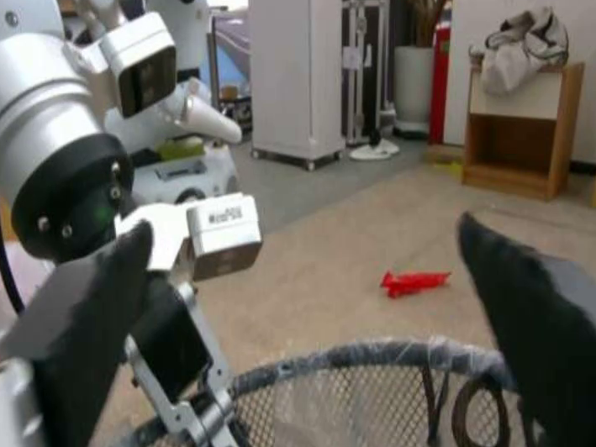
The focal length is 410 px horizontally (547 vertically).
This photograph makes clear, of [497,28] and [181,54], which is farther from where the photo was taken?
[497,28]

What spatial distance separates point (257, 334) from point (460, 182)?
57.69 inches

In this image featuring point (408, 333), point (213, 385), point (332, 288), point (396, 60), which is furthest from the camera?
point (396, 60)

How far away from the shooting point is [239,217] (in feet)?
0.808

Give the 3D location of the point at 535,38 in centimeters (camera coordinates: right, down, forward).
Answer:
(103.8, -60.9, 186.7)

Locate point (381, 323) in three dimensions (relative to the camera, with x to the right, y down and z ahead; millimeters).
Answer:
(232, 212, 1152)

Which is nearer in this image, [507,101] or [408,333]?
[408,333]

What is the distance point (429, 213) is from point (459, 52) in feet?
3.646

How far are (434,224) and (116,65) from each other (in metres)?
1.628

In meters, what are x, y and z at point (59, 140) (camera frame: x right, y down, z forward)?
(-0.129, -0.034, 0.215)

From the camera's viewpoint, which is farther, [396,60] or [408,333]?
[396,60]

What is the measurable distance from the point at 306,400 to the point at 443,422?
0.068 meters

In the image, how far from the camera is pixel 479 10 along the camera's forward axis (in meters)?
2.424

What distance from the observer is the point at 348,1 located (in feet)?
9.053

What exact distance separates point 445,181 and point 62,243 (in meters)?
2.172

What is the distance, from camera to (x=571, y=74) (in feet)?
6.050

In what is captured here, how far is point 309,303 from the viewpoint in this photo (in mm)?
1253

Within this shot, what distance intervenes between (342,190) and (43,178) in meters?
1.989

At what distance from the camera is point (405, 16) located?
10.205 ft

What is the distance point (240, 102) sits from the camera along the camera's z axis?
11.889ft

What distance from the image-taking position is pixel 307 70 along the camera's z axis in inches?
95.30

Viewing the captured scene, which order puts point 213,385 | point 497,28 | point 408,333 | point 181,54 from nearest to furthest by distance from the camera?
point 213,385 < point 408,333 < point 181,54 < point 497,28

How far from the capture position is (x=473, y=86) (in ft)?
6.643
